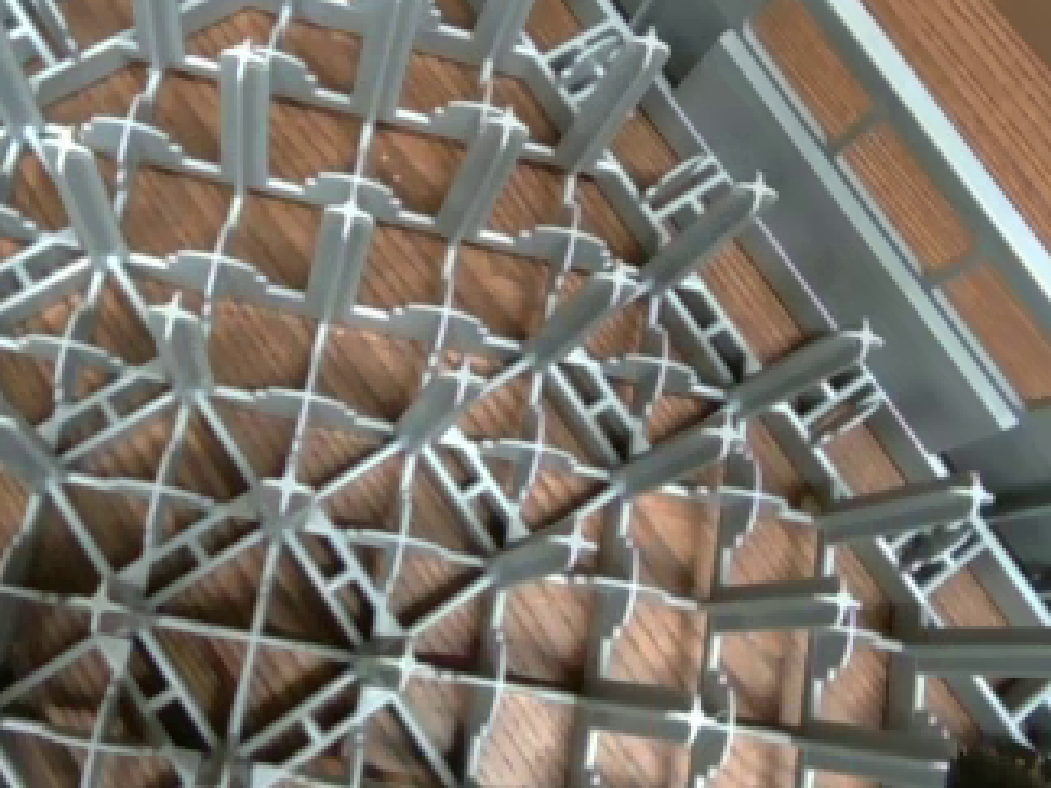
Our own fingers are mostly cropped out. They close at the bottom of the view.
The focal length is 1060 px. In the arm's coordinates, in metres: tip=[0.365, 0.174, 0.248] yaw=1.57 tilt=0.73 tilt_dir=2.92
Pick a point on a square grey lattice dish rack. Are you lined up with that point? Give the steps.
Square grey lattice dish rack: at (374, 471)
Spot straight below the gripper: (284, 705)
Offset right in the picture ≈ 0.026 m
Offset up in the picture ≈ 0.075 m
Picture right, in the arm's axes = (cos(yaw), sin(yaw)) = (cos(1.57), sin(1.57)) = (0.001, 1.000)
Picture up, in the arm's axes = (-sin(yaw), cos(yaw)) = (-1.000, 0.001)
Move = offset right × picture right + offset up × picture up = 0.026 × (0.001, 1.000) + 0.075 × (-1.000, 0.001) = (-0.075, 0.026) m
New position = tip + move = (0.365, 0.174) + (-0.075, 0.026) = (0.290, 0.200) m
Length of the move = √((-0.075)² + 0.026²) = 0.079 m
Lined up (within 0.02 m)? 0.079 ≥ 0.02, so no
